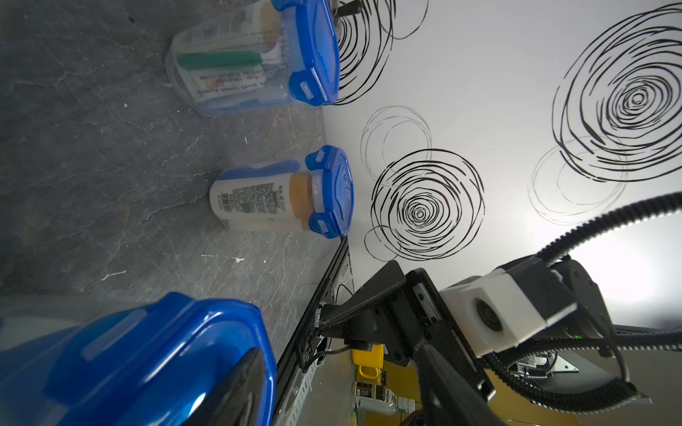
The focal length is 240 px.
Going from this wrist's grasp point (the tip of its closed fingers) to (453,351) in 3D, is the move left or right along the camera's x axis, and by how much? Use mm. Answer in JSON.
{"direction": "right", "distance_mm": 87}

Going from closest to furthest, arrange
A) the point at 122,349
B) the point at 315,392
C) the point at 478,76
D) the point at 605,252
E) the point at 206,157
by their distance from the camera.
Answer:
the point at 122,349 → the point at 206,157 → the point at 315,392 → the point at 478,76 → the point at 605,252

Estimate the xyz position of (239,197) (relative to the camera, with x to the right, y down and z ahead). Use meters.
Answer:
(-0.103, -0.017, 0.248)

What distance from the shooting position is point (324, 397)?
0.55 meters

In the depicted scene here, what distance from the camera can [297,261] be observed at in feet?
1.50

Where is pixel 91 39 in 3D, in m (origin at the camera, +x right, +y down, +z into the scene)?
(-0.175, -0.117, 0.169)

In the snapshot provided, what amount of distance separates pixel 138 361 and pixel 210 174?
234mm

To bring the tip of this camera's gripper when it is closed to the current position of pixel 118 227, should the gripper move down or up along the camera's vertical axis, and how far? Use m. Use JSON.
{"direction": "up", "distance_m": 0.043}

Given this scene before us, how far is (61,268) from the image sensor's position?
151 mm

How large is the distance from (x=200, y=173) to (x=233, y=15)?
140 mm

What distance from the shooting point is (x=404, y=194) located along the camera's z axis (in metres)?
0.69

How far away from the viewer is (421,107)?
23.79 inches

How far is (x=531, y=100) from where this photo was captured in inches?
21.42

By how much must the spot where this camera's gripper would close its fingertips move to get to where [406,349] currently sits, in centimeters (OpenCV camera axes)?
(6.1, 6.3, 12.0)

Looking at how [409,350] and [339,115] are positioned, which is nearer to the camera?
[409,350]

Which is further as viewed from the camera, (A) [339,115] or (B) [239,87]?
(A) [339,115]

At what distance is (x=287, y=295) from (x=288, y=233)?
10.2 cm

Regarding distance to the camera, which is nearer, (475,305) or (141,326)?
(141,326)

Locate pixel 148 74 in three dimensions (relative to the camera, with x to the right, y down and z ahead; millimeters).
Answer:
(-164, -114, 205)

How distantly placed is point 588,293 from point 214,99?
363 millimetres

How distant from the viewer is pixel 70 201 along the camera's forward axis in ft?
0.51

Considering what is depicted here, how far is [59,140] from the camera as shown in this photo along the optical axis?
152 millimetres

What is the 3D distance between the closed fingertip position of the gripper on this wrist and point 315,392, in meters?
0.51

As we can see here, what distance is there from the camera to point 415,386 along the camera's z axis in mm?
884

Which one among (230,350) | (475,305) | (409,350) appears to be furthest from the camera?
(409,350)

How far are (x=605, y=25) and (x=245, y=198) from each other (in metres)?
0.75

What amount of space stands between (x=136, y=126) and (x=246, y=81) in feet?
0.31
